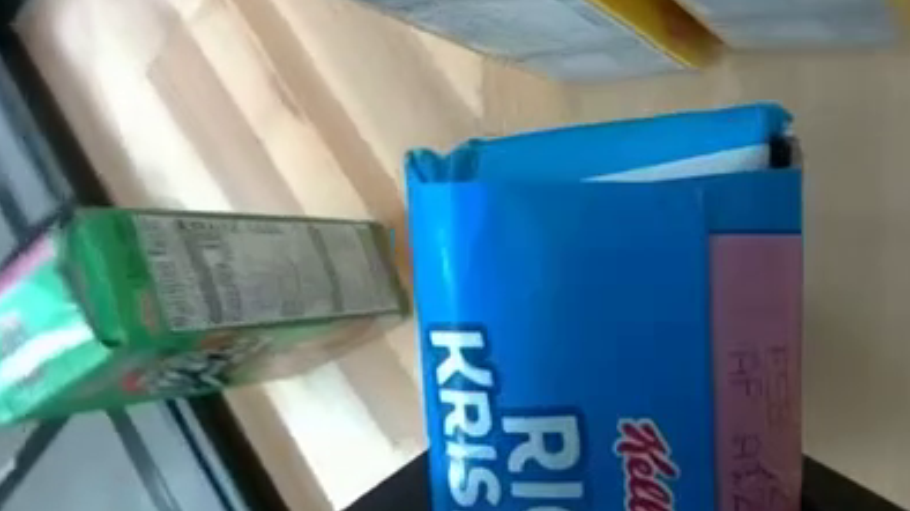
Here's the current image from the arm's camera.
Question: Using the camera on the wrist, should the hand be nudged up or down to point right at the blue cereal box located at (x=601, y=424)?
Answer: up

